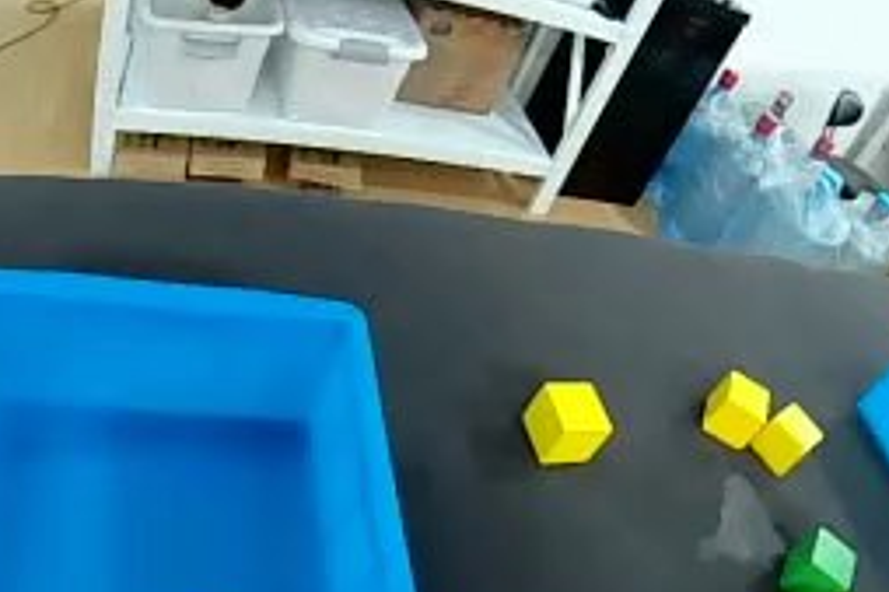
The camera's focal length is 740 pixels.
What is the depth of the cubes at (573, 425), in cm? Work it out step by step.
True span ~ 4.6 cm
Edge pixels: (523, 425), (614, 425)
Apparent span = 614 - 523 = 91 px
Distance from the camera = focal length * true span / apparent span = 740 * 4.6 / 91 = 37.4 cm
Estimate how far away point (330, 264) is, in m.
0.410
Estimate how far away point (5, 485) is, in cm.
24.5
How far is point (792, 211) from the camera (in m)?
1.694
